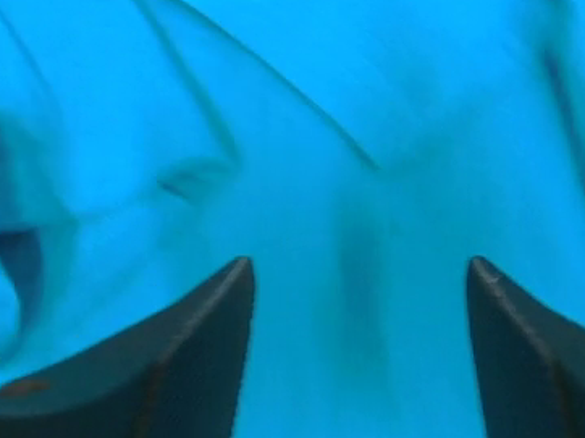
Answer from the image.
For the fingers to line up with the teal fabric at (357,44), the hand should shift 0.001 meters to the left.
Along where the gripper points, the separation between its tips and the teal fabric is 0.083 meters.
